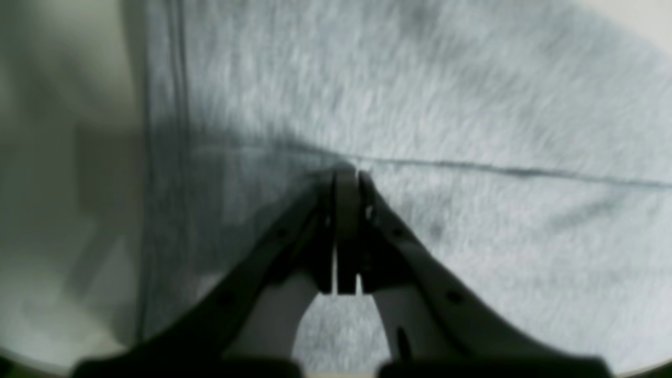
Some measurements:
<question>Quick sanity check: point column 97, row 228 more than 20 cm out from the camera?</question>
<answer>No</answer>
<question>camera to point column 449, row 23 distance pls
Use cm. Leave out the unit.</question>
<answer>10.5</answer>
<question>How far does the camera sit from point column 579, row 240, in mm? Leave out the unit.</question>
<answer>140</answer>
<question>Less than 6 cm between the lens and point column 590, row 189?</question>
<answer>No</answer>
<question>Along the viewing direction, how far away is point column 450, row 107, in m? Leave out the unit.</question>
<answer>0.115</answer>
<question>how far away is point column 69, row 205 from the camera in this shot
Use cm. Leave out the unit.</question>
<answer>11.6</answer>
